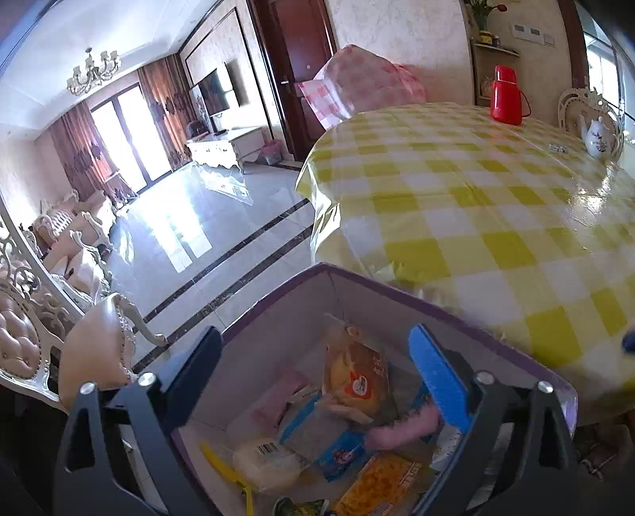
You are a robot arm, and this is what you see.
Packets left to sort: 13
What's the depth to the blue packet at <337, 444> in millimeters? About 185 millimetres
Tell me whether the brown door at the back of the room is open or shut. The brown door is shut.
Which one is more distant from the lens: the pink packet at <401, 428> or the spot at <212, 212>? The spot at <212, 212>
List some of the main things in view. Table, bin of packets, chairs, television, chandelier, curtains, door
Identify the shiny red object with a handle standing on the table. It is a red jug or thermos flask.
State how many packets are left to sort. There are 13 packets left to sort.
